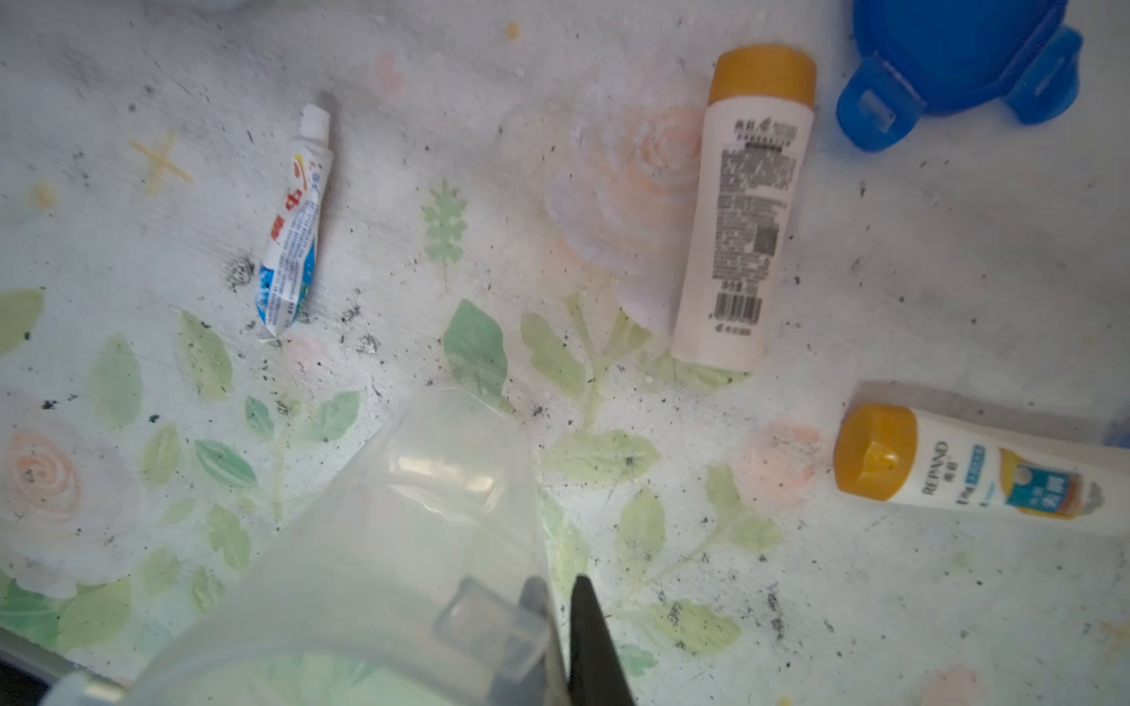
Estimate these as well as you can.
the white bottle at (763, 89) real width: 3.9 cm
